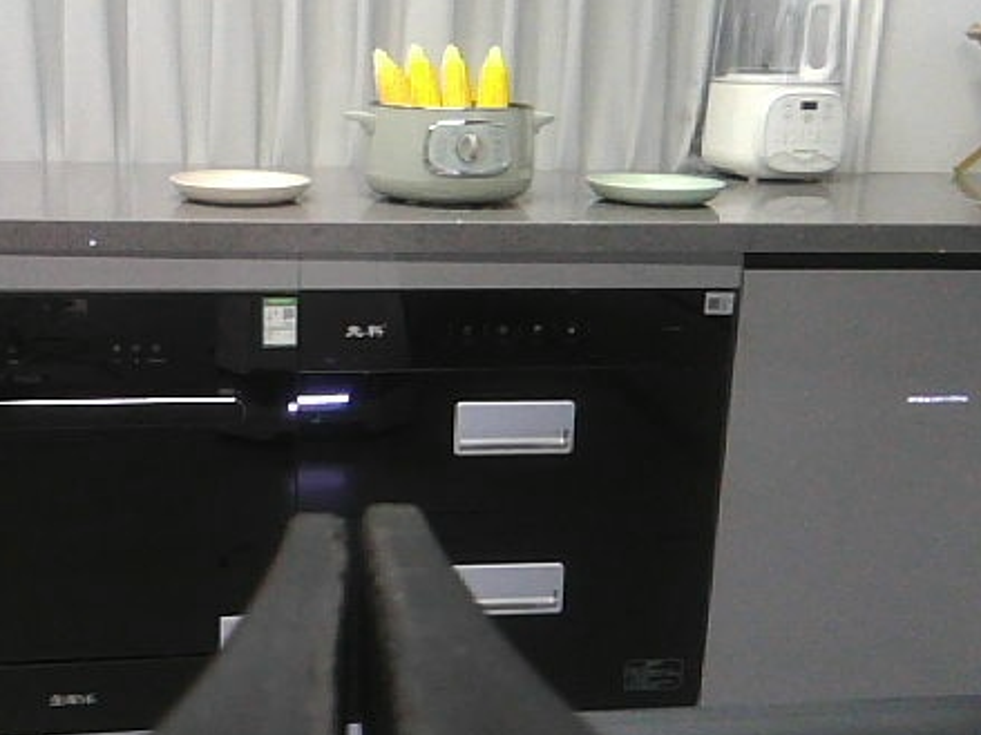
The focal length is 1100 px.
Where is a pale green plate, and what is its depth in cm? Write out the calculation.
Position in the image: (660, 188)
Edge pixels: (591, 189), (725, 189)
Span in pixels = 725 − 591 = 134 px
Actual span ≈ 18.5 cm
Depth = focal length × actual span ÷ span in pixels = 1100 × 18.5 ÷ 134 = 151.9 cm
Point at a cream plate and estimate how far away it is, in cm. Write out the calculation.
Position in the image: (237, 186)
Edge pixels: (175, 187), (307, 187)
Span in pixels = 307 − 175 = 132 px
Actual span ≈ 17.9 cm
Depth = focal length × actual span ÷ span in pixels = 1100 × 17.9 ÷ 132 = 149.2 cm
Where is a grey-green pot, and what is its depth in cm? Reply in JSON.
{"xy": [448, 153], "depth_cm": 147.4}
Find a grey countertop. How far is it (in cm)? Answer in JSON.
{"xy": [912, 217], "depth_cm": 155.3}
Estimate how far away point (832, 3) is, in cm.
187.2
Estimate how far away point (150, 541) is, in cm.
145.4
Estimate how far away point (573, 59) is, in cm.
198.7
